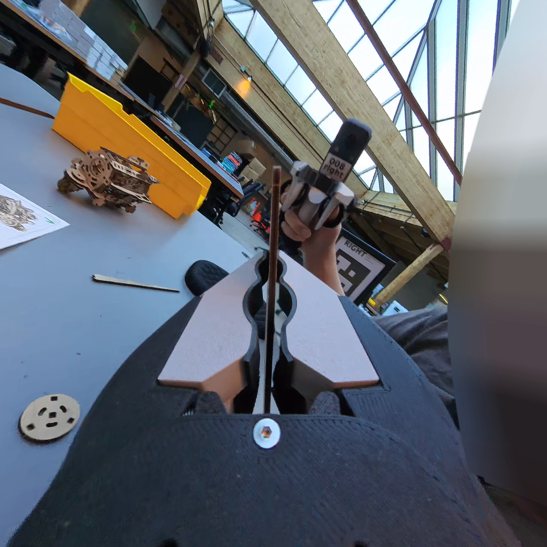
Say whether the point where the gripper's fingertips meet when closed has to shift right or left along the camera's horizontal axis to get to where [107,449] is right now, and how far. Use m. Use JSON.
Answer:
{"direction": "left", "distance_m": 0.036}

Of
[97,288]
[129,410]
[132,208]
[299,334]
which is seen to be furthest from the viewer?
[132,208]

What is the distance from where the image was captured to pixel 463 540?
0.037 m

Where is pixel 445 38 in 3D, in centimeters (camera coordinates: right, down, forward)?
(316.6, -432.8, 423.3)

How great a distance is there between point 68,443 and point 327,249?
1.136 feet

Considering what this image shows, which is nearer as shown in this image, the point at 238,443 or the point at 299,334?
the point at 238,443

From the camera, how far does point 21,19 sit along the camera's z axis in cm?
160.4

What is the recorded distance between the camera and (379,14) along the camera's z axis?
4.270 metres

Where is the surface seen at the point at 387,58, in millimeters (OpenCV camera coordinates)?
(1816, -3418, 3644)

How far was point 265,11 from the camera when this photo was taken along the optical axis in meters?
3.309

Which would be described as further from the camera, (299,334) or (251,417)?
(299,334)

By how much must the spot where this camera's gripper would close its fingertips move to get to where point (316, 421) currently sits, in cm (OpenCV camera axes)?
(1.0, 4.8, -10.1)

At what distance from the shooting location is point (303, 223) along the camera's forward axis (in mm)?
333

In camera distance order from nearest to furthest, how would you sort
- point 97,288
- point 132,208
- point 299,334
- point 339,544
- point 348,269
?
1. point 339,544
2. point 299,334
3. point 97,288
4. point 132,208
5. point 348,269

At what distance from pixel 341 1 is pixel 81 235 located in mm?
6653

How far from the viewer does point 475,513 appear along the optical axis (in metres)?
0.042

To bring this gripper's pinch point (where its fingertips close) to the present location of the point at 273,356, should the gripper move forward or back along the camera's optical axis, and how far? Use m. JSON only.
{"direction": "forward", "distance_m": 0.215}

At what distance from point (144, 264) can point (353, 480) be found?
332 mm

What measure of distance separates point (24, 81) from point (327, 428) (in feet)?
2.915

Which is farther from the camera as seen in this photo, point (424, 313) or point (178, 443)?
point (424, 313)

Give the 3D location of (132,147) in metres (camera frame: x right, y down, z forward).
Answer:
(-0.279, -0.251, 0.455)

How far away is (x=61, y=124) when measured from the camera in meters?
0.428

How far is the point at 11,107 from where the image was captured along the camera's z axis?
385mm

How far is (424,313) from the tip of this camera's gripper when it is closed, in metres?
0.393

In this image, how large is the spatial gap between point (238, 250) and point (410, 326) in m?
0.501

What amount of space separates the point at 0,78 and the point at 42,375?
655 millimetres

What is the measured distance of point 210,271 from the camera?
1.305ft
